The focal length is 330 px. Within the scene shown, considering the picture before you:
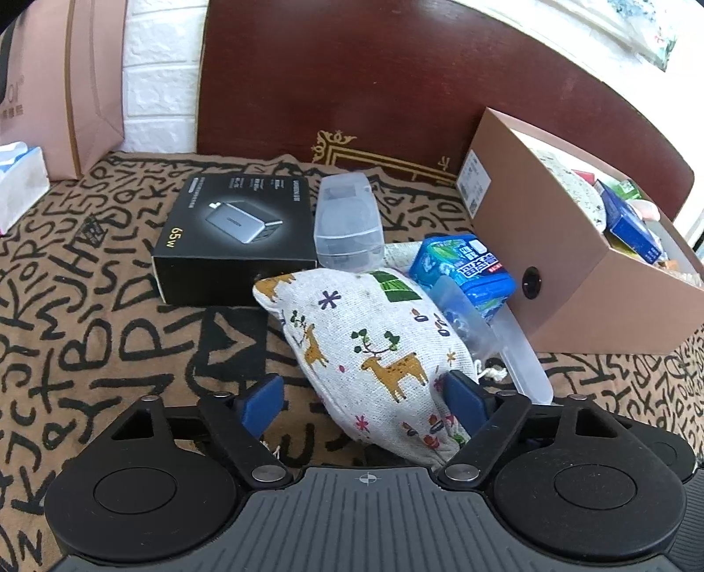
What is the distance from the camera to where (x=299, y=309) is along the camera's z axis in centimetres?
16.8

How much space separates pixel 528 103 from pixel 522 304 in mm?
276

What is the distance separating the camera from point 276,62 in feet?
0.953

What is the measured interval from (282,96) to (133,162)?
198mm

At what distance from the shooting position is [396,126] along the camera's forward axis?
1.176 feet

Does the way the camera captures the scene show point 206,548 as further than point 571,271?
No

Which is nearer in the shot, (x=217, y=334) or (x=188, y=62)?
(x=217, y=334)

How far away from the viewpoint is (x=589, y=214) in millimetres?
216

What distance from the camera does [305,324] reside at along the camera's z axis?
0.163 m

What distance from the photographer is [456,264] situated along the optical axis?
20.3 centimetres

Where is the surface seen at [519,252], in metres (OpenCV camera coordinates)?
(0.133, -0.040, 0.260)

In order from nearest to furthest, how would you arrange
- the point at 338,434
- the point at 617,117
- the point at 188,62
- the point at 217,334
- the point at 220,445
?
the point at 220,445 < the point at 338,434 < the point at 217,334 < the point at 188,62 < the point at 617,117

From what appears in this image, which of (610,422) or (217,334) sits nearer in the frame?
(610,422)

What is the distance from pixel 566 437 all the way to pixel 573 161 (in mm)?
449

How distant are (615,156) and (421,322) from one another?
47.8 cm

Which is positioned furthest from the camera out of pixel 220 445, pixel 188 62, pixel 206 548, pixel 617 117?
pixel 617 117

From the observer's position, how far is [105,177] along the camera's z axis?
0.268 m

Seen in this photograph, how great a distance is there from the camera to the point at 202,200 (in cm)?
20.0

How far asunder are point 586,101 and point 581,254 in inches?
12.39

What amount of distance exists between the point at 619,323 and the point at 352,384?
0.241 metres

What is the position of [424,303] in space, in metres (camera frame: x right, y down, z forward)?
(0.032, 0.003, 0.172)

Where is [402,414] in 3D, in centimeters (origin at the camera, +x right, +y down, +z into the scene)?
(1.6, 4.8, 13.0)

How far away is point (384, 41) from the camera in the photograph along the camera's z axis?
28.0 cm
